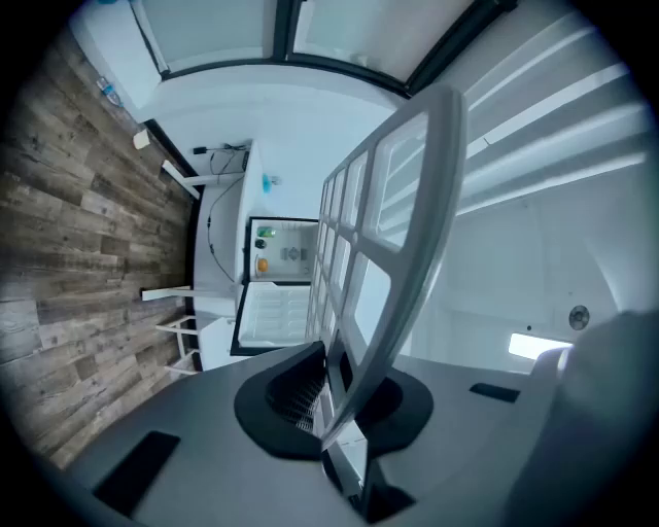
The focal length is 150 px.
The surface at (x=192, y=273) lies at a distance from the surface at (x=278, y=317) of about 116.5 centimetres.
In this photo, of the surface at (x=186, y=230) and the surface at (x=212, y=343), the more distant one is the surface at (x=186, y=230).
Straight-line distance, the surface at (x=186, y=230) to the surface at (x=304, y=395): 177.2 centimetres.
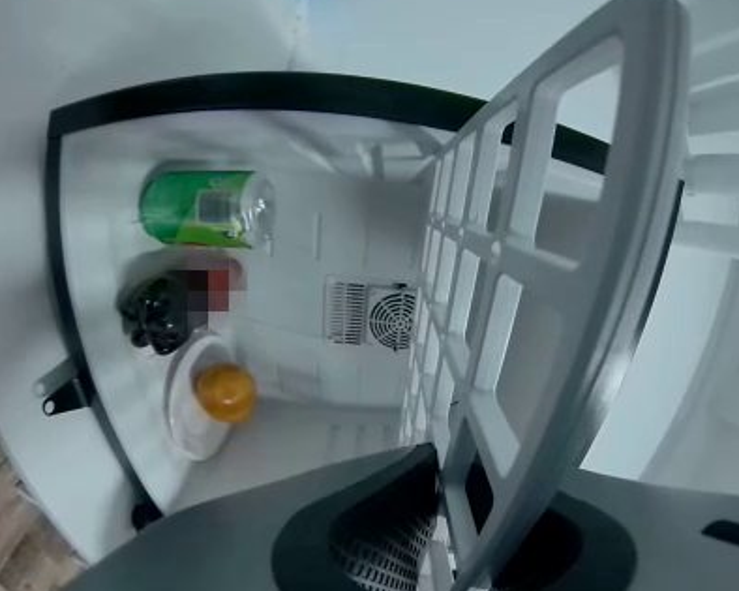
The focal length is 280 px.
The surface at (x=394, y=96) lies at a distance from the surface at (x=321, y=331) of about 32.1 centimetres.
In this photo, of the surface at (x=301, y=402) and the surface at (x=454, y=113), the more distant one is the surface at (x=301, y=402).
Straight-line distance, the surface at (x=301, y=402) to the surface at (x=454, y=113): 43.6 centimetres.
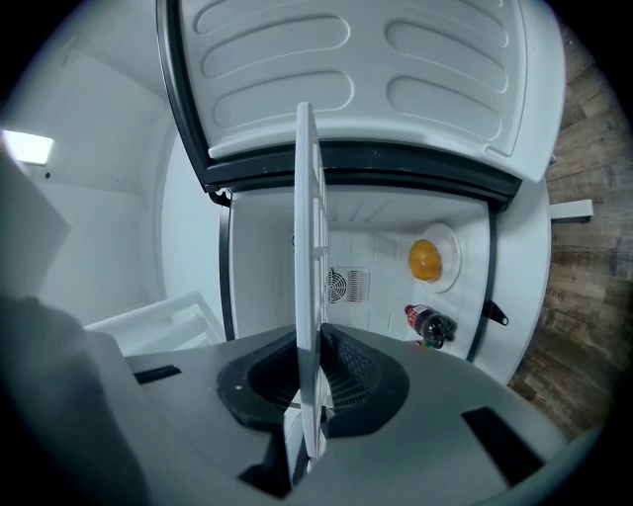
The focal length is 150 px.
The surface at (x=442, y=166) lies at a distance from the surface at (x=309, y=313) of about 18.6 centimetres.
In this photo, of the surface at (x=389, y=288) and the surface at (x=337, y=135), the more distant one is the surface at (x=389, y=288).
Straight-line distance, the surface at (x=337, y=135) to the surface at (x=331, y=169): 3.6 centimetres.
